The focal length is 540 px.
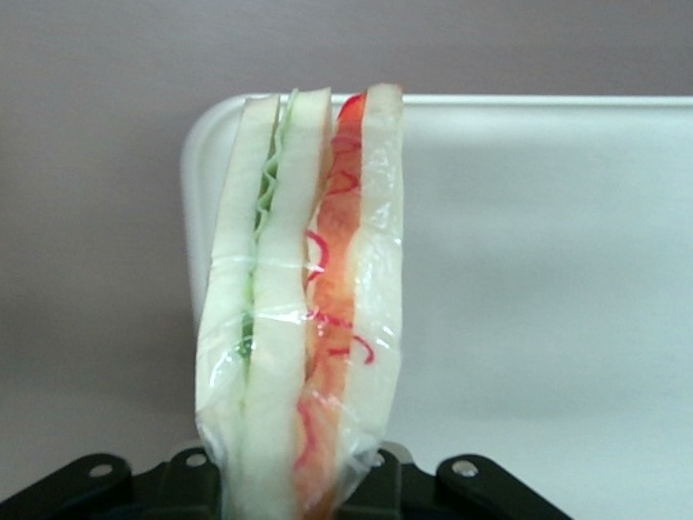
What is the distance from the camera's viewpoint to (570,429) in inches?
11.14

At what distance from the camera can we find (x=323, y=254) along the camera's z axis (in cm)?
13.7

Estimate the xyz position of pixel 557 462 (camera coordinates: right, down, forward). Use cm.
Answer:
(11.3, 10.9, 29.0)

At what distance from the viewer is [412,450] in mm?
288

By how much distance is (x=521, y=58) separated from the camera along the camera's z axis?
0.733ft

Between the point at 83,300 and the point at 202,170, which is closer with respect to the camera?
the point at 202,170

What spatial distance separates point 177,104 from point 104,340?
125 millimetres

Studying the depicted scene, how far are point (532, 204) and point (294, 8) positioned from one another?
0.440ft

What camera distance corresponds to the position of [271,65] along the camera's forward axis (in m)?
0.23

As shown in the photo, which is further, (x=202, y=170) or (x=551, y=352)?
(x=551, y=352)

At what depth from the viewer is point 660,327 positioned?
26.3 cm

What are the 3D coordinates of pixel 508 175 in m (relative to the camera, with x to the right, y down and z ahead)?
(0.072, -0.038, 0.239)

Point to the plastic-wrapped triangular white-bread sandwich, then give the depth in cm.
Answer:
[303, 322], 13.0 cm

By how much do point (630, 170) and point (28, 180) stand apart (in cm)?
27.2

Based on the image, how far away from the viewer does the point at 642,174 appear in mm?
238

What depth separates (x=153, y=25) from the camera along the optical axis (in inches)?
8.66

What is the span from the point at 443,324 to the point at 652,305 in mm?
100

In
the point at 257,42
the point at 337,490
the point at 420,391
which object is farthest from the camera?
the point at 420,391
